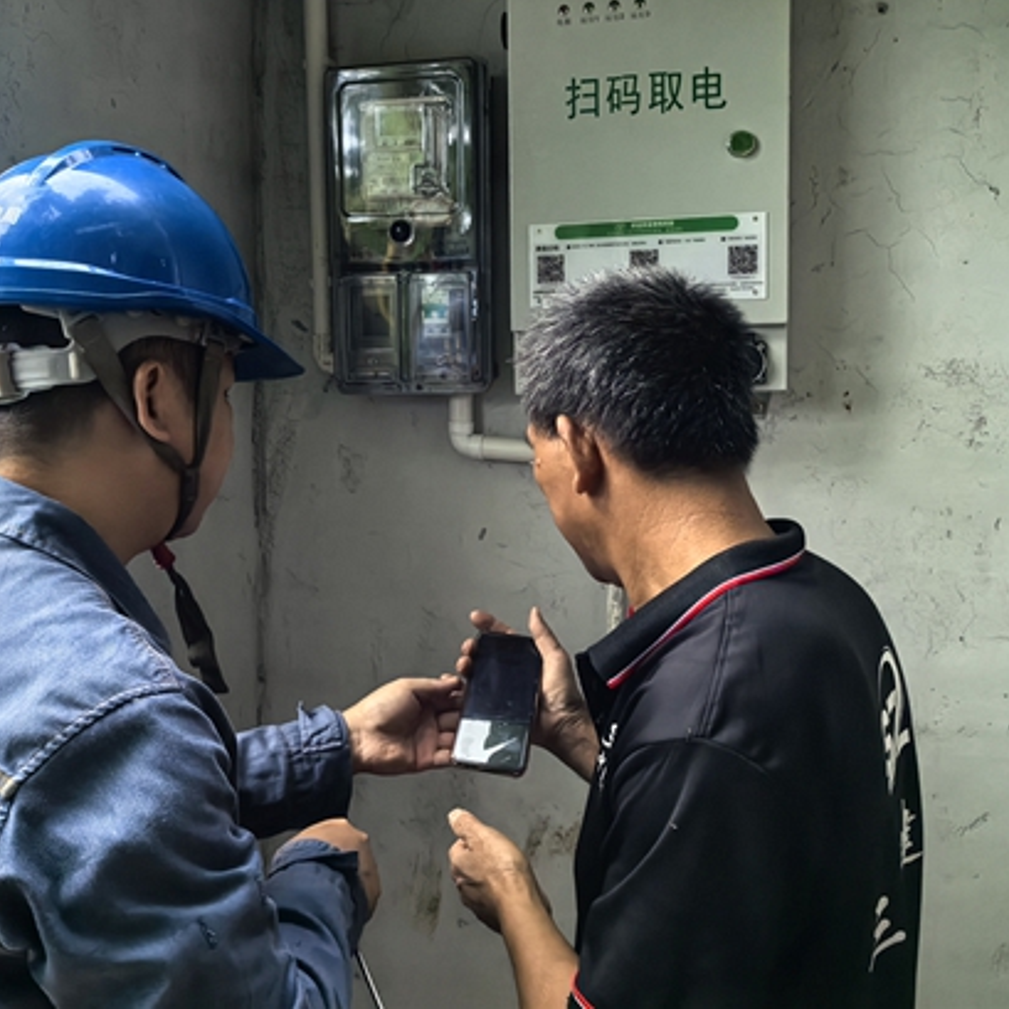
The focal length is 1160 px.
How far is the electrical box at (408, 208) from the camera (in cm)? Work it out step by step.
Opposite edges: (408, 62), (412, 396)
True span: about 42.9 cm
Span in the image = sqrt((412 - 408)^2 + (396 - 62)^2) = 334 px
Distance = focal length * true span / span in the image = 1160 * 42.9 / 334 = 149.0 cm
